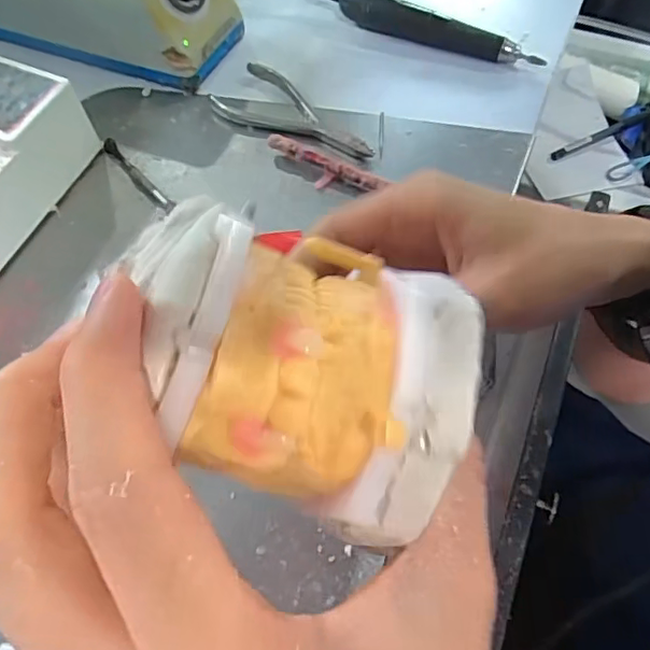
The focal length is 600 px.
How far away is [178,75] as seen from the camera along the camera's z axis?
43.7 centimetres

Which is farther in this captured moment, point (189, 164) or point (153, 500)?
point (189, 164)

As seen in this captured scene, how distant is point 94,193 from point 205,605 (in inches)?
14.03

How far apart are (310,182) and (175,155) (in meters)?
0.098

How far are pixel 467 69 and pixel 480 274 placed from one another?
286mm

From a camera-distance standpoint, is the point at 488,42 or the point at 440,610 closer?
the point at 440,610

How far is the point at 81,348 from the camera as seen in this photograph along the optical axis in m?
0.110

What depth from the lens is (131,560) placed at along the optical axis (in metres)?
0.101

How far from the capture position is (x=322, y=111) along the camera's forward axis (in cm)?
42.9

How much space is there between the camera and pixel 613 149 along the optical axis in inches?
23.07

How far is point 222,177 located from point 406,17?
0.210 m

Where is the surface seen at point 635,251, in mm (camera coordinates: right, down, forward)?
(129, -31, 244)

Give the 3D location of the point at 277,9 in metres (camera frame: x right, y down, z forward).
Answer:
(-0.042, -0.277, 0.500)

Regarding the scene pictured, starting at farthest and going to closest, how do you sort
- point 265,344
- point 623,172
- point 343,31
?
point 623,172 > point 343,31 > point 265,344

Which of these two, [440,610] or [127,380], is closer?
[127,380]

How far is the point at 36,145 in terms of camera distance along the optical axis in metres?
0.365

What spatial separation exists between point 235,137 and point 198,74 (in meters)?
0.067

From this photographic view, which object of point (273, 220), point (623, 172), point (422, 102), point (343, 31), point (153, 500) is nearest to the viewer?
point (153, 500)

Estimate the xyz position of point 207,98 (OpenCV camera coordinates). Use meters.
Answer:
(-0.088, -0.170, 0.436)

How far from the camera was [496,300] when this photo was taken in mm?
226

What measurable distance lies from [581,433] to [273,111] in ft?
1.344

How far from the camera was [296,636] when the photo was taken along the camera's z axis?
11.2 centimetres

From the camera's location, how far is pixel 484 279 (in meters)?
0.227
